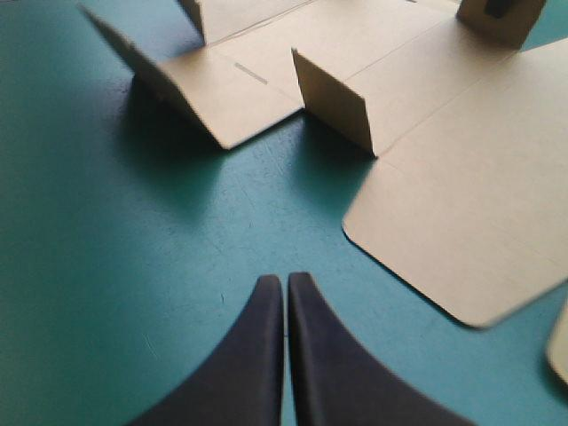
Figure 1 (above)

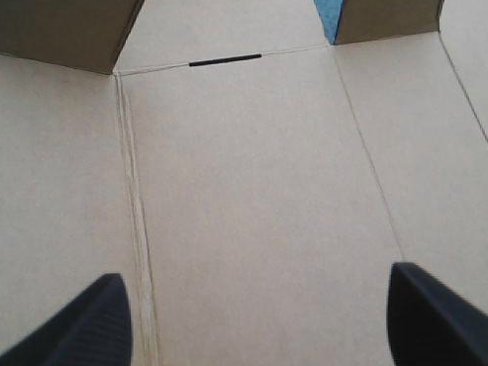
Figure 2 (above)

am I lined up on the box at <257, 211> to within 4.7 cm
No.
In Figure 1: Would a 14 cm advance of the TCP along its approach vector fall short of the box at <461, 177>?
Yes.
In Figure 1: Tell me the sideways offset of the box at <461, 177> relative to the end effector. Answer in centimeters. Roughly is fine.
Right 17 cm.
